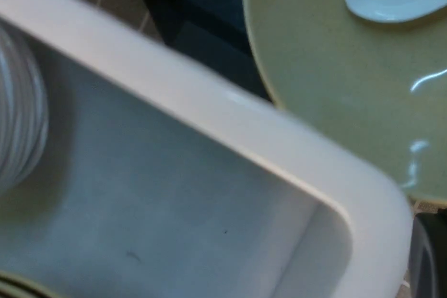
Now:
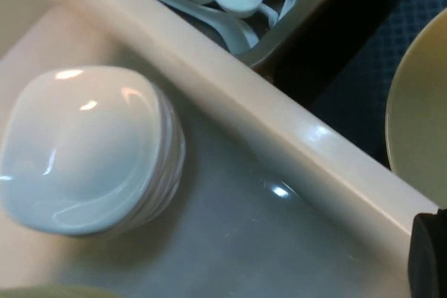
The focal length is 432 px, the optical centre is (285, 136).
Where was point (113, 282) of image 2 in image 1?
[21, 237]
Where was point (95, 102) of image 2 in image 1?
out of view
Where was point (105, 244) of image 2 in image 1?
[1, 202]
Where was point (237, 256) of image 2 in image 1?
[140, 185]
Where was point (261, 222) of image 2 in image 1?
[157, 144]
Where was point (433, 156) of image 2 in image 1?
[317, 33]
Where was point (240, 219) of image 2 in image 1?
[133, 145]
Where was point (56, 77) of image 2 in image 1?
out of view
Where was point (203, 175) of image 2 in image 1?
[81, 106]
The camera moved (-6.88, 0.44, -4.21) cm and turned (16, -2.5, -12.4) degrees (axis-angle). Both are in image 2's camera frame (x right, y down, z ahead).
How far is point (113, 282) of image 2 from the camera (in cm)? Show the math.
Same point in image 1: (21, 237)
Lens distortion: small
With the camera's turn undone = (21, 237) rotated by (-16, 2.5, 12.4) degrees = (-6, 306)
Shift in x = -6 - 113 = -119 px
Pixels from centre = -6 - 285 = -291 px
Depth = (focal length * move right - pixels from centre * move ahead) / shift = (432 * (-6.88) - (-291) * (-4.21)) / (-119) = (-2972.16 - 1225.11) / (-119) = -4197.27 / (-119) = 35.3 cm
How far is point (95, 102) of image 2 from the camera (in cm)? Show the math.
Same point in image 1: out of view, so can't triangulate
Estimated depth ≈ 32.6 cm
